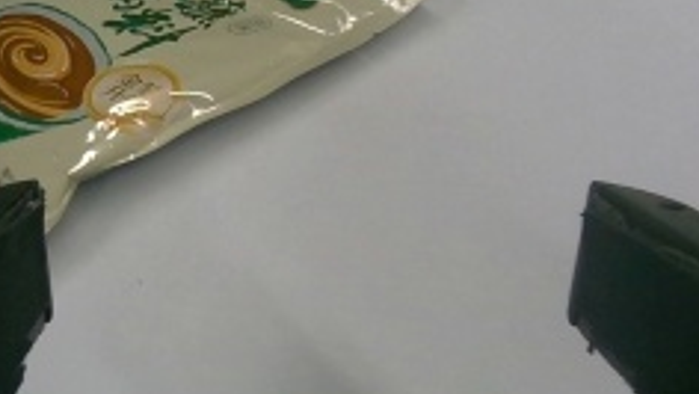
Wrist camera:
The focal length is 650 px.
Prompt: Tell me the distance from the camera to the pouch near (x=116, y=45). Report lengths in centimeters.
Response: 20.2 cm from the camera.

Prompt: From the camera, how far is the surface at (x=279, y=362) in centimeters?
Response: 16.4 cm or so.

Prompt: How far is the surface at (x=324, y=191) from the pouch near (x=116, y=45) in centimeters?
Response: 8.4 cm

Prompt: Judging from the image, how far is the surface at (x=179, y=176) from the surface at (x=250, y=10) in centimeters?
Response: Roughly 7.0 cm.

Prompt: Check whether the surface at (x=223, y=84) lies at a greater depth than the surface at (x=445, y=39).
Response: no

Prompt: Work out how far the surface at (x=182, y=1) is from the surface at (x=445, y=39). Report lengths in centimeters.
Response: Just about 9.6 cm.

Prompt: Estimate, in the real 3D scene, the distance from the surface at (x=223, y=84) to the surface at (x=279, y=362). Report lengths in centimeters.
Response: Approximately 8.7 cm.

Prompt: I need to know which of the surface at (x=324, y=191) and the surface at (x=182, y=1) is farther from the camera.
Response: My answer is the surface at (x=182, y=1).

